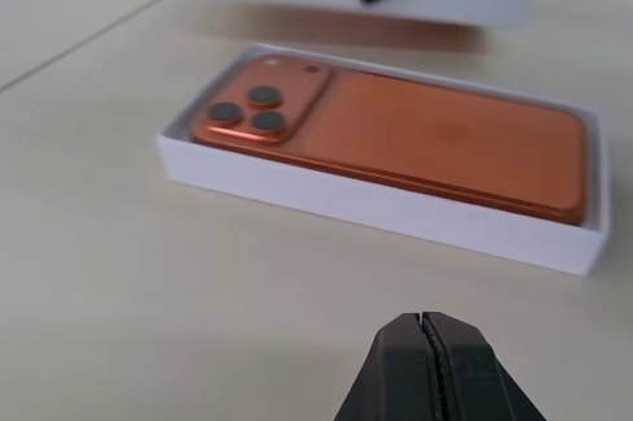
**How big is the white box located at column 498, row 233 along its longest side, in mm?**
Somewhere around 176mm.

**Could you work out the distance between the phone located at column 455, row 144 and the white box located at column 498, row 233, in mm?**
Approximately 43mm.

